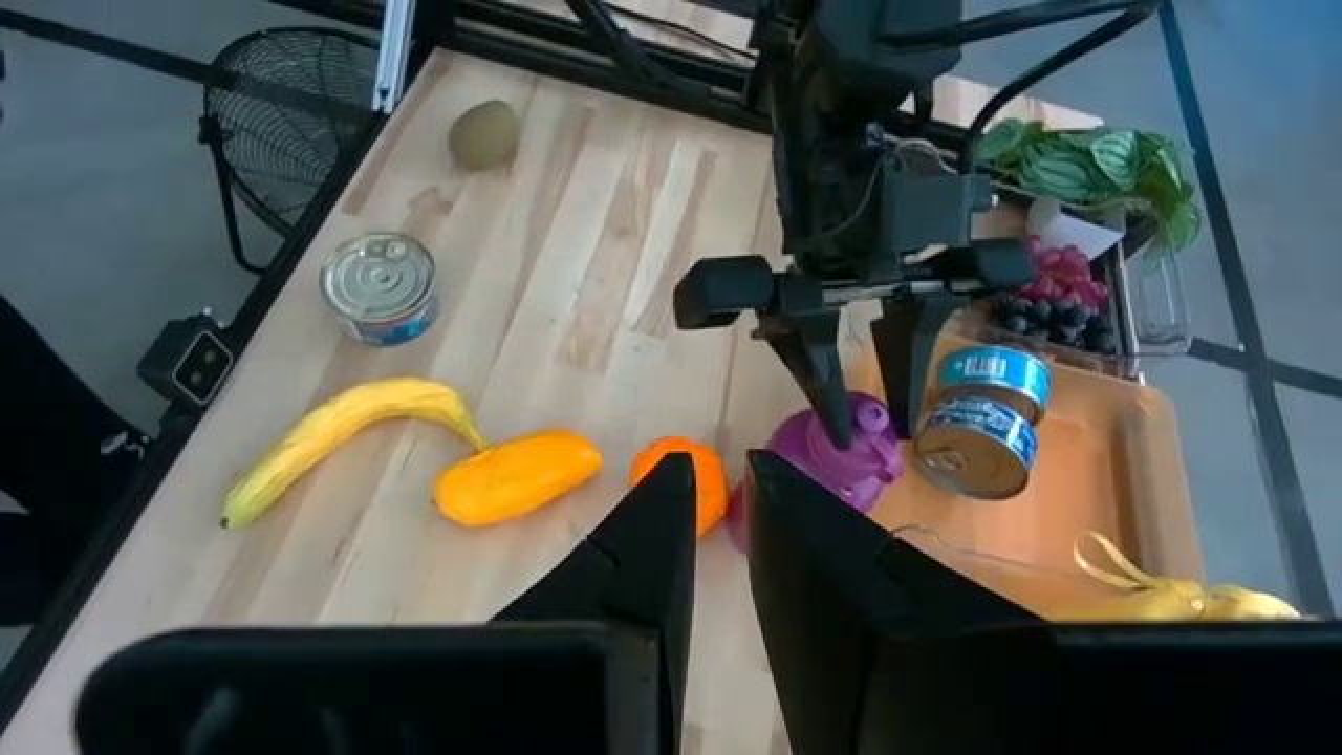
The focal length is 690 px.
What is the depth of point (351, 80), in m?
1.18
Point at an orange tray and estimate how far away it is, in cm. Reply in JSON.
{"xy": [1106, 489], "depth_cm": 57.4}
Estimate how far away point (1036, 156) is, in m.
0.66
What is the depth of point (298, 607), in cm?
44.7
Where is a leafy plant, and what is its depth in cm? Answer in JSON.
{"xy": [1106, 168], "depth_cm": 59.0}
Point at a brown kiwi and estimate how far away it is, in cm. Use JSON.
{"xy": [487, 128], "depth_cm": 62.0}
